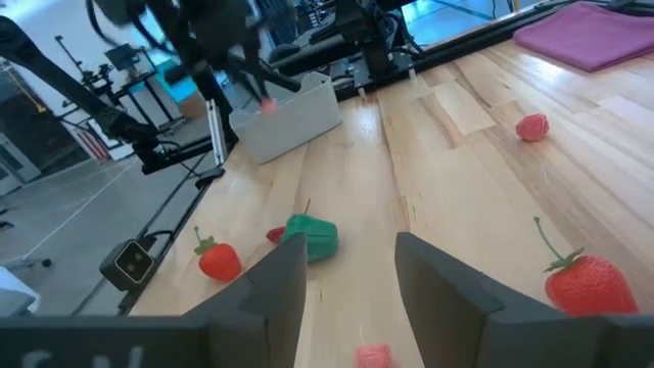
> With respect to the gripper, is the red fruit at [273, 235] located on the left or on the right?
The red fruit at [273, 235] is positioned to the gripper's left.
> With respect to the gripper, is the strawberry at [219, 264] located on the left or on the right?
The strawberry at [219, 264] is positioned to the gripper's left.
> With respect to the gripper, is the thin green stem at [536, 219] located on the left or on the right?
The thin green stem at [536, 219] is positioned to the gripper's right.
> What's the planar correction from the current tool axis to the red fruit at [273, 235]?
The alignment correction needed for the red fruit at [273, 235] in gripper coordinates is 7.0 cm left and 13.0 cm down.
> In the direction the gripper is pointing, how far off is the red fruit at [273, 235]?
The red fruit at [273, 235] lies ahead of the gripper tips, along the gripper axis, by 23.9 cm.
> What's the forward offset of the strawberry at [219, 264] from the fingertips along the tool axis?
The approach-axis offset between the TCP and the strawberry at [219, 264] is 20.5 cm.
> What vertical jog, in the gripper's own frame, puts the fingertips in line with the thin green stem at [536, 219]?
The gripper's vertical error to the thin green stem at [536, 219], expressed in its own frame, is 6.4 cm down.
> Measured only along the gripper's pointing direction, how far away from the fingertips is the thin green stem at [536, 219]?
Projected onto the approach axis, the distance from the fingertips to the thin green stem at [536, 219] comes to 14.8 cm.
